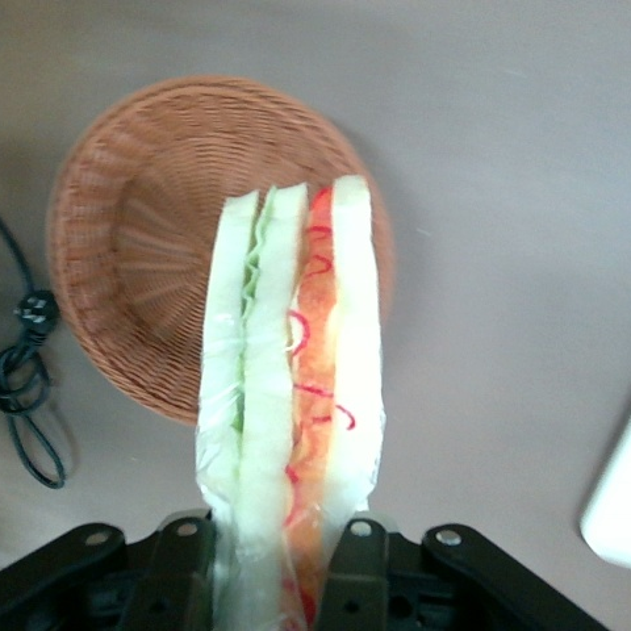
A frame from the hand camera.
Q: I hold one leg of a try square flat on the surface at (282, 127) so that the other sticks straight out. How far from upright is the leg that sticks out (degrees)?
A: 60
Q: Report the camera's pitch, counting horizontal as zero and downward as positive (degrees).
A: 73
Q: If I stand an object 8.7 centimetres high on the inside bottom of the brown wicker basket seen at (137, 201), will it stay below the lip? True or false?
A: False
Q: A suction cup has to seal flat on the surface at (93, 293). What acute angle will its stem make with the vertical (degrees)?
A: 55
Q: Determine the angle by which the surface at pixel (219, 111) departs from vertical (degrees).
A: 30
